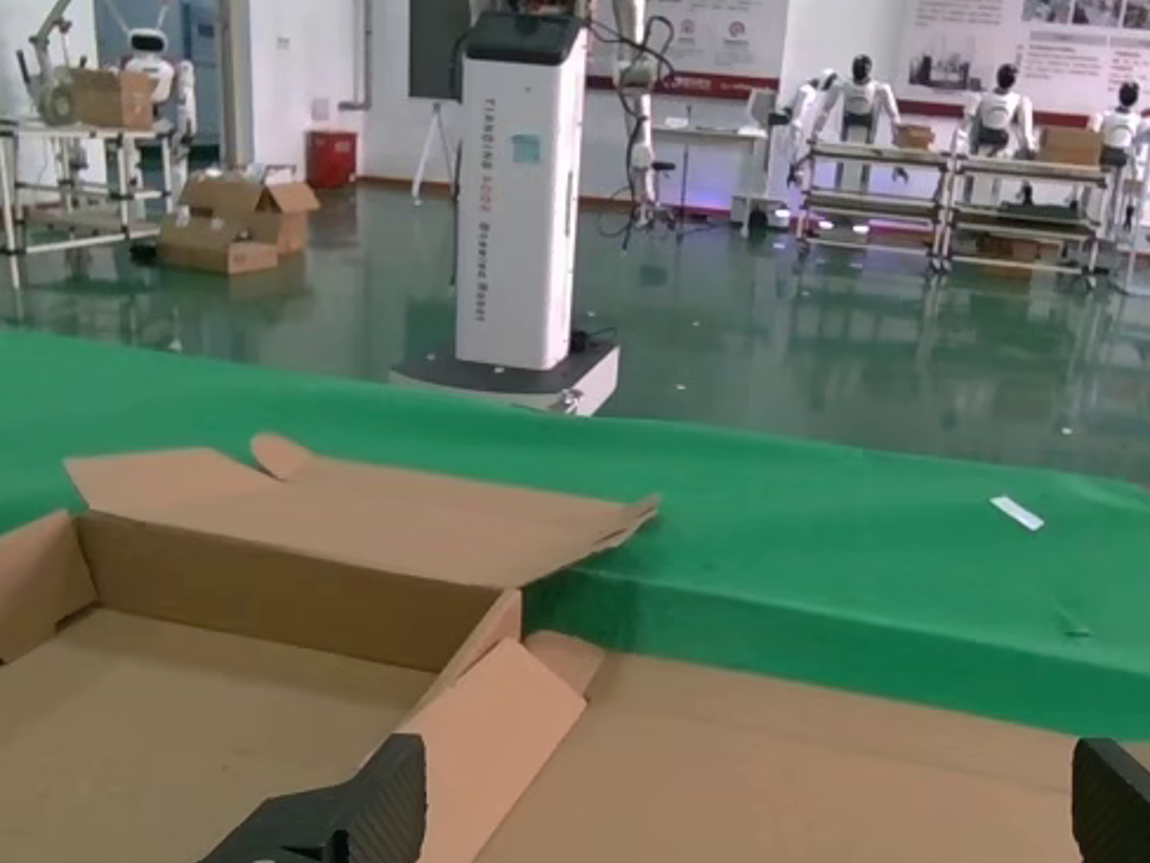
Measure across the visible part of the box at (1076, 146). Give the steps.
Real span: about 36.5 cm
Endpoints: (1041, 143), (1102, 149)
Span in the image = sqrt((1102 - 1041)^2 + (149 - 143)^2) = 61 px
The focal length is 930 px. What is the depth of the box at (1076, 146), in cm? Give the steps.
Depth = focal length * real span / span in the image = 930 * 36.5 / 61 = 556.5 cm
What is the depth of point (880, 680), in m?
0.458
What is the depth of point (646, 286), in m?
4.758
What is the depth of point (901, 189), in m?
6.165
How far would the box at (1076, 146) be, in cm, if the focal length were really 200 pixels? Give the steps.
Depth = focal length * real span / span in the image = 200 * 36.5 / 61 = 119.7 cm
